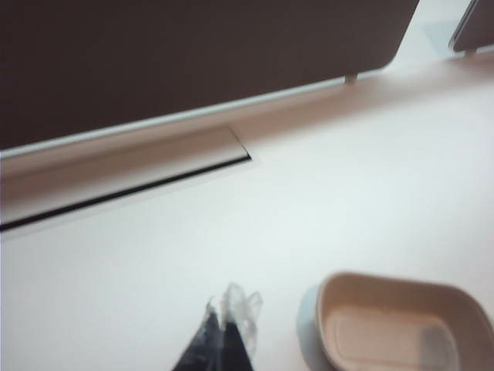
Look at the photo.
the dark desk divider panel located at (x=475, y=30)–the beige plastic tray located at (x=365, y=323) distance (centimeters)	80.5
